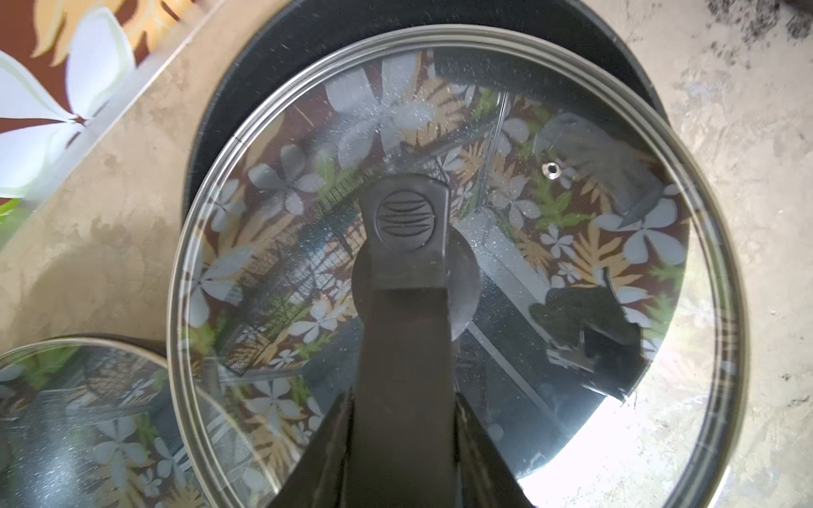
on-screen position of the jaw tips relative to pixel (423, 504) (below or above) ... above
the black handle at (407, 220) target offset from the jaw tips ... right by 0.1 cm; up by 4.8 cm; forward by 4.1 cm
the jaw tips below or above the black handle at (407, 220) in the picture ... below
